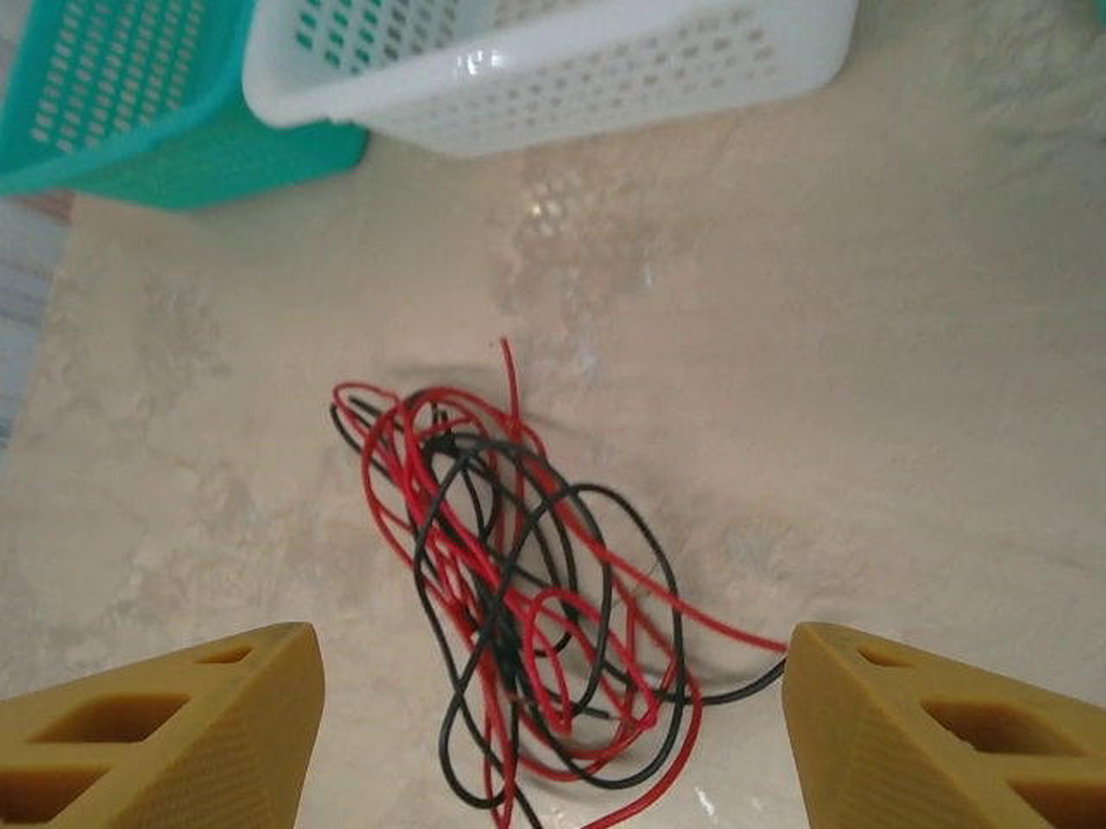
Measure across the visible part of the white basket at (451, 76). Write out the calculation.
Real span ≈ 23.8 cm
Edges: (244, 78), (830, 78)
Span in the image = 830 − 244 = 586 px
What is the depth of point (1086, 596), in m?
0.196
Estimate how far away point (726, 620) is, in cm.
24.5
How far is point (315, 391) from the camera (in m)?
0.384
